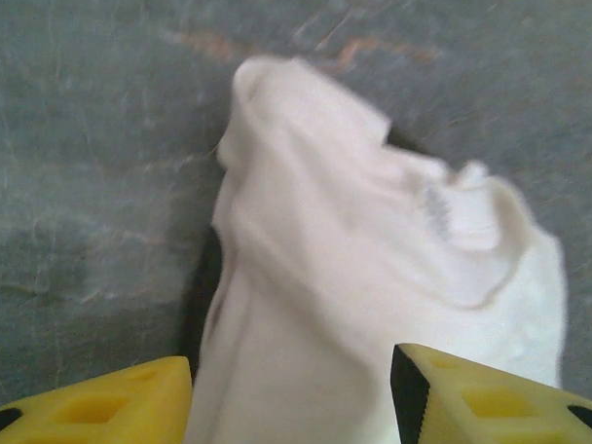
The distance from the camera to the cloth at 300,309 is 105 mm.
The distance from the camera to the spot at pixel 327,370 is 103 mm.
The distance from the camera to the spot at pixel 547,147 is 319 mm.
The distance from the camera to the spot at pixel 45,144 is 120 mm.
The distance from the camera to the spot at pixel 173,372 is 81 mm.
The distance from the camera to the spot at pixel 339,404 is 102 mm.
